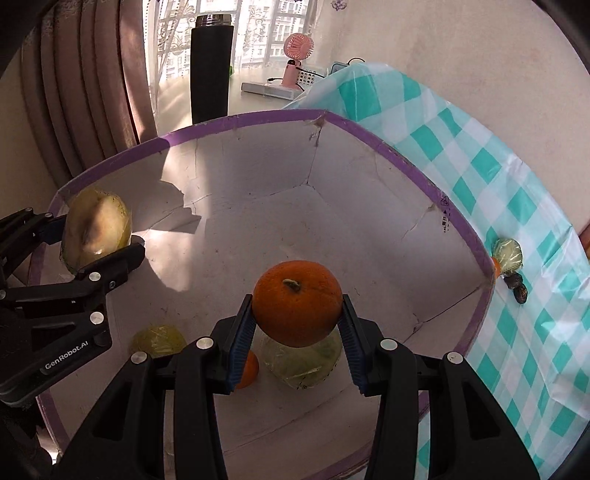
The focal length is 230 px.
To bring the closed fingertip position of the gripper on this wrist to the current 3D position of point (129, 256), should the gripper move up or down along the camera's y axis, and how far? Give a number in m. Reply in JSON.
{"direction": "up", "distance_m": 0.030}

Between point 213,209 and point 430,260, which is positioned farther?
point 213,209

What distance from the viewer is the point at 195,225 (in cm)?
25.1

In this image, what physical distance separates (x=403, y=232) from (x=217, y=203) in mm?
211

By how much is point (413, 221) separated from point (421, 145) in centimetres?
19.1

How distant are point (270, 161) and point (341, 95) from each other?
0.124 m

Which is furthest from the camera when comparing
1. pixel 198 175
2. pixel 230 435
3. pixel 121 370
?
pixel 198 175

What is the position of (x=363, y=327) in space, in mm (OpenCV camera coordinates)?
(29, 36, 91)

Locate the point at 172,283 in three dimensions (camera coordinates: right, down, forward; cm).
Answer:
(-12.8, 3.9, 20.7)

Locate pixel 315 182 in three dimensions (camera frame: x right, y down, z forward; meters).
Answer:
(0.025, -0.084, 0.299)

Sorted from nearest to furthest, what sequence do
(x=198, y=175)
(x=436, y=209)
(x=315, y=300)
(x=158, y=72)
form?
(x=315, y=300)
(x=436, y=209)
(x=198, y=175)
(x=158, y=72)

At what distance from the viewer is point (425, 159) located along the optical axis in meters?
0.297

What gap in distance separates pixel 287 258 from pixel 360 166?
0.419ft

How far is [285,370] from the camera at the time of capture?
152 mm

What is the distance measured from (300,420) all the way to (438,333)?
0.136 metres

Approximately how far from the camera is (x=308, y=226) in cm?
27.2

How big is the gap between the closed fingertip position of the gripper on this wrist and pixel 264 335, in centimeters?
8.5

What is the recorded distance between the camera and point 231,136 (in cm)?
20.3

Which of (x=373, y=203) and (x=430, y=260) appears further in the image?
(x=373, y=203)

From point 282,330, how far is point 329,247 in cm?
17.1

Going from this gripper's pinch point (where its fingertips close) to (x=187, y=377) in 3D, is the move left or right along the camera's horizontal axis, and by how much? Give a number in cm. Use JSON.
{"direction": "left", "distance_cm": 3.6}

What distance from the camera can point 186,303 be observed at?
19.8 cm

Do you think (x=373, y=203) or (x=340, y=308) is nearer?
(x=340, y=308)

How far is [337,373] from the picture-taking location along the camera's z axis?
18.0cm

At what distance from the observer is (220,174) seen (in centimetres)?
23.1

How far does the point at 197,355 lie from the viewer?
0.068 metres

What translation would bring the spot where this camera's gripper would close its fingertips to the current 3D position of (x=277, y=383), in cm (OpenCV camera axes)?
(-1.7, 8.2, 4.1)
